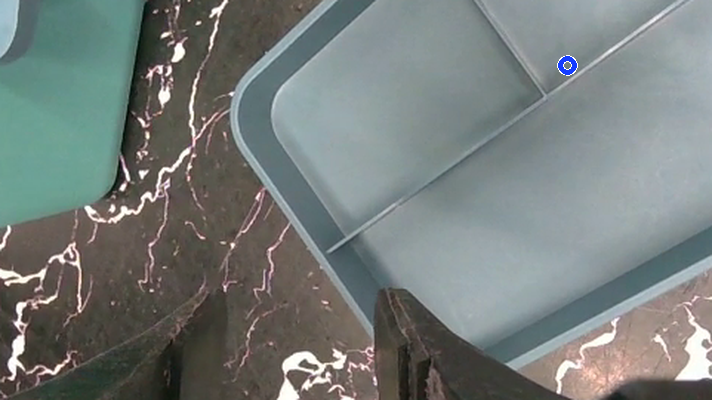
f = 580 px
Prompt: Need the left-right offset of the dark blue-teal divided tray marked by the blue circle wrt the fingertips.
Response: Roughly 98mm to the right for the dark blue-teal divided tray marked by the blue circle.

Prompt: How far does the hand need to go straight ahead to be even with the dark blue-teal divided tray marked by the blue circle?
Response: That'd be 101mm.

